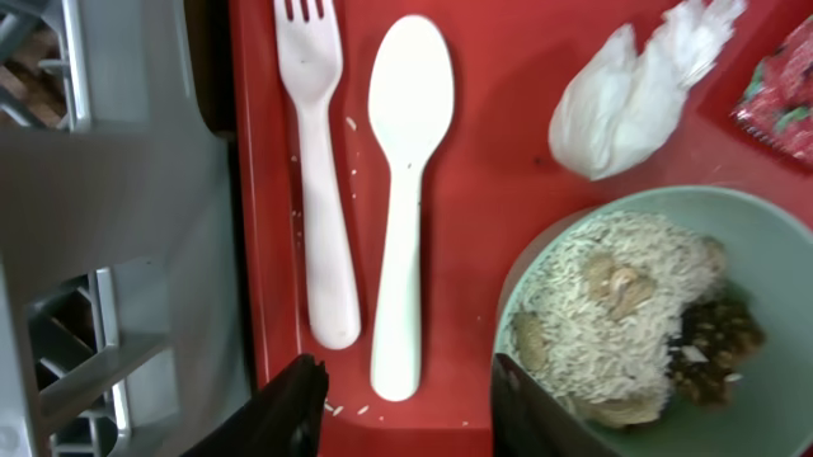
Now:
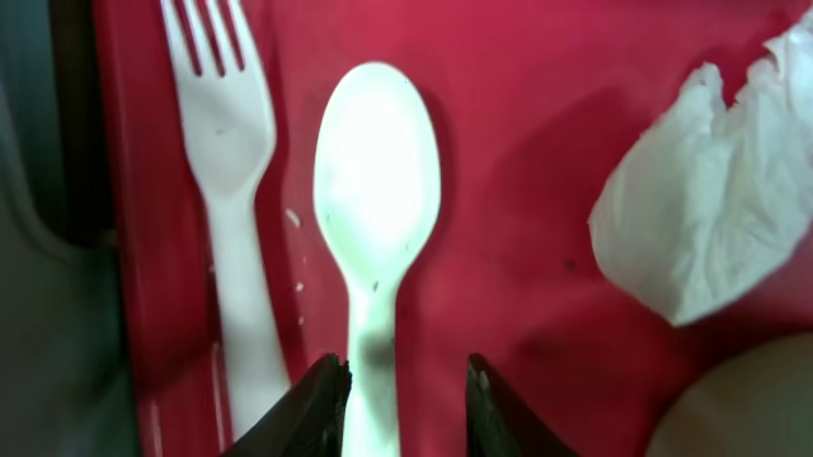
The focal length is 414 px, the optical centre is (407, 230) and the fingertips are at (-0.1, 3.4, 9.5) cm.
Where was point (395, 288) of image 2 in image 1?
[421, 169]
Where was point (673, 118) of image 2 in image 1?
[598, 56]
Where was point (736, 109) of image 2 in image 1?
[639, 53]
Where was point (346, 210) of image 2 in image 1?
[391, 116]
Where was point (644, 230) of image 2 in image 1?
[577, 121]
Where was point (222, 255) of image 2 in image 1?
[305, 146]
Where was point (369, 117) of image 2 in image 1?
[410, 54]
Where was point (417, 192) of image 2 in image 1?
[439, 106]
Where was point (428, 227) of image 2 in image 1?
[444, 131]
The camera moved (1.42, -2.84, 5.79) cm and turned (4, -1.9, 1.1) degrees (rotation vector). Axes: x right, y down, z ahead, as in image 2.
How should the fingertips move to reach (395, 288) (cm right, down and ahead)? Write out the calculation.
In image 1: (421, 169)
Lens distortion: small
Corrected for the turn = (421, 169) rotated by (-4, 1.9, -1.1) degrees = (434, 198)
Shift in y = 198 - 288 = -90 px
Pixels from centre = 198 - 230 = -32 px
Depth = (focal length * move down - pixels from centre * move ahead) / shift = (414 * (-2.84) - (-32) * 5.79) / (-90) = (-1175.76 - (-185.28)) / (-90) = -990.48 / (-90) = 11.0 cm
Right of the camera = (x - centre x) * depth / focal length = (395 - 407) * 11.0 / 414 = -0.3 cm
Down from the camera = (y - centre y) * depth / focal length = (288 - 230) * 11.0 / 414 = 1.5 cm
Offset = (right, down, depth) - fingertips = (-0.3, 1.5, 11.0) - (-0.1, 3.4, 9.5) = (-0.2, -1.9, 1.5) cm
Would closing now pinch that exact spot? no
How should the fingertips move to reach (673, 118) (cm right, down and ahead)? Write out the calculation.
In image 1: (598, 56)
Lens distortion: small
Corrected for the turn = (598, 56) rotated by (-4, 1.9, -1.1) degrees = (606, 83)
Shift in x = 606 - 673 = -67 px
Pixels from centre = 606 - 407 = 199 px
Depth = (focal length * move right - pixels from centre * move ahead) / shift = (414 * 1.42 - 199 * 5.79) / (-67) = (587.88 - 1152.21) / (-67) = -564.33 / (-67) = 8.4 cm
Right of the camera = (x - centre x) * depth / focal length = (673 - 407) * 8.4 / 414 = 5.4 cm
Down from the camera = (y - centre y) * depth / focal length = (118 - 230) * 8.4 / 414 = -2.3 cm
Offset = (right, down, depth) - fingertips = (5.4, -2.3, 8.4) - (-0.1, 3.4, 9.5) = (5.5, -5.7, -1.1) cm
Would closing now pinch that exact spot? no
